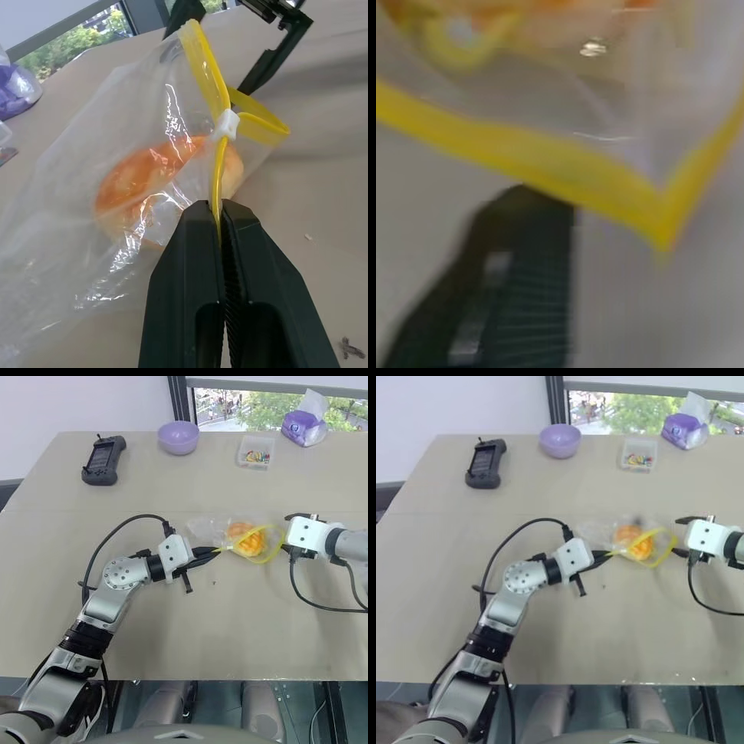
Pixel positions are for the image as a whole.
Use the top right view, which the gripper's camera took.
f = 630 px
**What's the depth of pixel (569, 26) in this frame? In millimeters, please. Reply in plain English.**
The camera is 113 mm from pixel (569, 26).

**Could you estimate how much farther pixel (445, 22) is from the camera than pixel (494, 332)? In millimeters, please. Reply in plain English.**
It's 43 mm deeper.

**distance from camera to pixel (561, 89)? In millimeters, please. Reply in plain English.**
Estimated at 127 mm.

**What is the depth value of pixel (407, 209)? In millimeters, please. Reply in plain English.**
Roughly 111 mm from the viewpoint.

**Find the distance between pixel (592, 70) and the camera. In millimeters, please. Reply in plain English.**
131 mm from the camera.

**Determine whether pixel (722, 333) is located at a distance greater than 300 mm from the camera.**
no

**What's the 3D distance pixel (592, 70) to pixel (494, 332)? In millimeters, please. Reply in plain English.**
The distance is about 74 mm.

